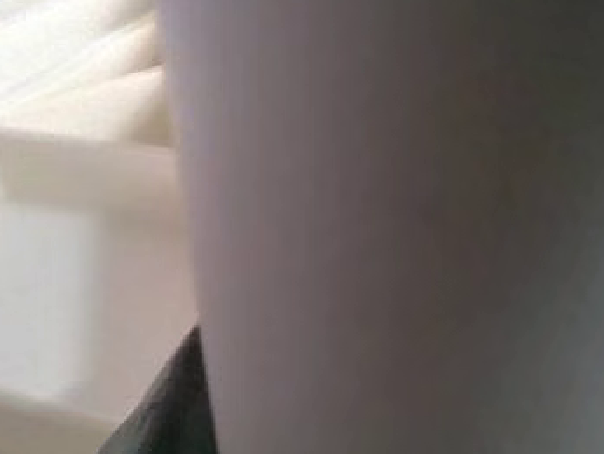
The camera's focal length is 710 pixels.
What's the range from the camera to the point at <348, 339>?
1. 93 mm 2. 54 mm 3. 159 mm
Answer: 2
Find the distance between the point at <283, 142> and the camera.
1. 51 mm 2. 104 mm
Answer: 1
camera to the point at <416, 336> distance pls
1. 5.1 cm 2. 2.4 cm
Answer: 1
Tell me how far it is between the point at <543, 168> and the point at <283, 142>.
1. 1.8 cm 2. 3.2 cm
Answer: 1
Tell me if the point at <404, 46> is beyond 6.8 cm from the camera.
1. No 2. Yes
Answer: 1
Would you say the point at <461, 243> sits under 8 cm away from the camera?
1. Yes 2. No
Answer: 1
